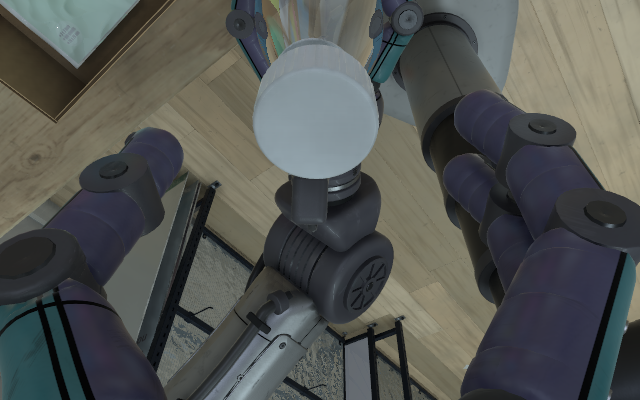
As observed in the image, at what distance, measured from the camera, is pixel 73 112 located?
1.172 ft

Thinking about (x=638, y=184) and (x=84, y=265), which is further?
(x=638, y=184)

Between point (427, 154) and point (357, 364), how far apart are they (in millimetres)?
1838

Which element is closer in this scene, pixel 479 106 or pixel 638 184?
pixel 479 106

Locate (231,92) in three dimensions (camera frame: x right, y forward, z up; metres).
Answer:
(-0.264, 1.300, 0.321)

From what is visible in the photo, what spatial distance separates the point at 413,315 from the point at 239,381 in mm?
1881

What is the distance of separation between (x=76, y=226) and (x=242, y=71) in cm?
126.0

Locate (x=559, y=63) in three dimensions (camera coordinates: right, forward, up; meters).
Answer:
(0.672, 1.220, 0.383)

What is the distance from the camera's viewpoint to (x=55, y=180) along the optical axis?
0.404 metres

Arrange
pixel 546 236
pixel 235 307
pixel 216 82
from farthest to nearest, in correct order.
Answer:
pixel 216 82 > pixel 235 307 > pixel 546 236

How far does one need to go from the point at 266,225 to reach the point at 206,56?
1.348m

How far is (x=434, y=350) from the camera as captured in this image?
2.182m

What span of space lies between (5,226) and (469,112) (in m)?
0.504

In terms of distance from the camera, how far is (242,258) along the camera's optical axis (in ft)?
5.579

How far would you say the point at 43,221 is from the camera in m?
1.537

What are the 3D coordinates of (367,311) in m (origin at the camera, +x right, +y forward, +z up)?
(0.217, 1.985, -0.509)

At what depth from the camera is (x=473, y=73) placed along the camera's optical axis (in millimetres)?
709

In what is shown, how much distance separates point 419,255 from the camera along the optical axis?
1.737 m

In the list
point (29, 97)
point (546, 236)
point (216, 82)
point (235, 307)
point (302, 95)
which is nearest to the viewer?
point (546, 236)

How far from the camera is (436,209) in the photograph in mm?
1579

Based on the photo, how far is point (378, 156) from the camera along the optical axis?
143.6cm

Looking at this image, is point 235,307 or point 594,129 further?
point 594,129

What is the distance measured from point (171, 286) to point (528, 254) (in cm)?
125.1
